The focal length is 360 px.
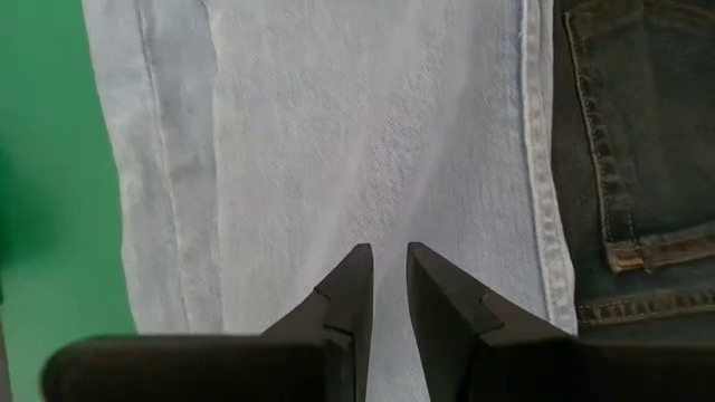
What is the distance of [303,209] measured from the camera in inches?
6.71

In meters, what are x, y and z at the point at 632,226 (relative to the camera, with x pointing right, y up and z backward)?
(0.135, -0.012, -0.175)

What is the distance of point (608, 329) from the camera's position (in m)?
0.177

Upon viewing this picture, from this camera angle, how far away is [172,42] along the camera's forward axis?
22.1 cm

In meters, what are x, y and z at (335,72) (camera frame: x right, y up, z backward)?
(-0.010, 0.062, -0.172)

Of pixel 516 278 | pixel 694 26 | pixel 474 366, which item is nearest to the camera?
pixel 474 366

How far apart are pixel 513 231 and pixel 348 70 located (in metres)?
0.105

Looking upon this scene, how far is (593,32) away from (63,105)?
30.8 cm

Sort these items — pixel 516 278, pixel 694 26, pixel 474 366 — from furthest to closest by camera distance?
pixel 694 26 → pixel 516 278 → pixel 474 366

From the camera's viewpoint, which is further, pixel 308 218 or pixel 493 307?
pixel 308 218

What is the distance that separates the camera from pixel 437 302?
82 millimetres

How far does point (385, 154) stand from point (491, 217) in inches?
2.13

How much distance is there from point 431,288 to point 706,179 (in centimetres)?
19.6

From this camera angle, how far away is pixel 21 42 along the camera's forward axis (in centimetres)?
21.7

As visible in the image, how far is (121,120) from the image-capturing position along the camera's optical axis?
0.215m

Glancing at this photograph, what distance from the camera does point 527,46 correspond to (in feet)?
0.522

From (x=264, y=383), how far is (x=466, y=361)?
0.046 metres

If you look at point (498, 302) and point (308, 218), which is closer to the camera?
point (498, 302)

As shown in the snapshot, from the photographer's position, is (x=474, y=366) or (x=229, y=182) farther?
(x=229, y=182)

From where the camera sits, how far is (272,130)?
17.8 cm

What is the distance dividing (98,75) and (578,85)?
0.274 metres

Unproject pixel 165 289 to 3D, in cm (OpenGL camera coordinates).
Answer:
(-10.5, -4.8, -19.9)

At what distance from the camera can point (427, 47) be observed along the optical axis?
0.159 metres
